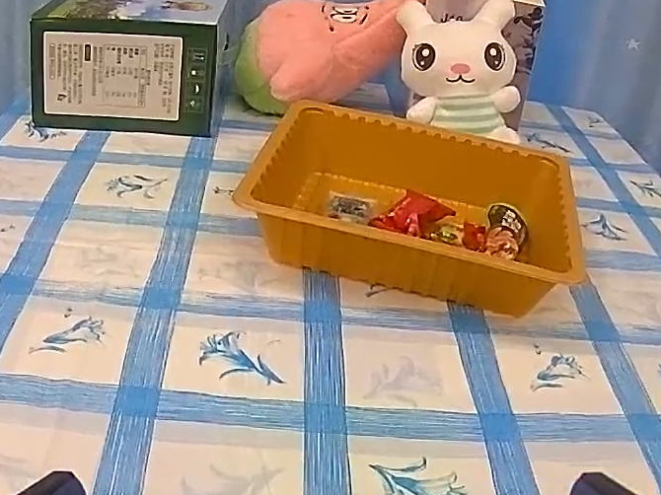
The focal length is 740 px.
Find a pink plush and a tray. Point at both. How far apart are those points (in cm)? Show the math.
Pink plush: pixel (324, 52), depth ≈ 79.3 cm
Tray: pixel (329, 254), depth ≈ 57.9 cm
Gap across the image ≈ 24.1 cm
Depth gap = 79.3 − 57.9 = 21.4 cm
Total distance = √(gap across the image² + depth gap²) = √(24.1² + 21.4²) = 32.2 cm
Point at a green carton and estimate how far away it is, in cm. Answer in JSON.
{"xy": [126, 67], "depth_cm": 72.8}
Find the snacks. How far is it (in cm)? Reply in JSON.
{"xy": [424, 215], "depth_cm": 63.9}
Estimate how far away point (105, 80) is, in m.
0.733
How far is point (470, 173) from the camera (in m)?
0.700
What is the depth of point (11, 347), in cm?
48.0
